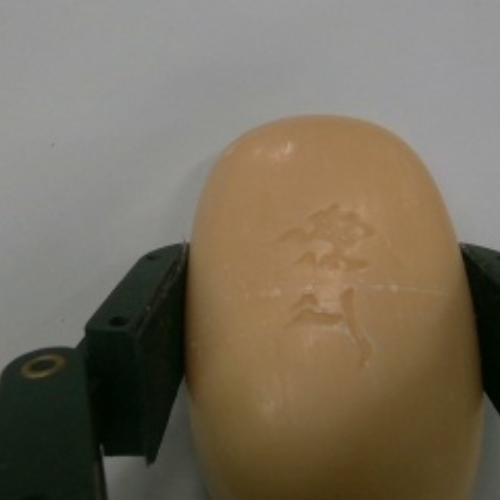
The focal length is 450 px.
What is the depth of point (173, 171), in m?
0.124
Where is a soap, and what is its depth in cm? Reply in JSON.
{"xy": [334, 363], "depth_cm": 6.9}
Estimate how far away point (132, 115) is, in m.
0.131
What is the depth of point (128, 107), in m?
0.133
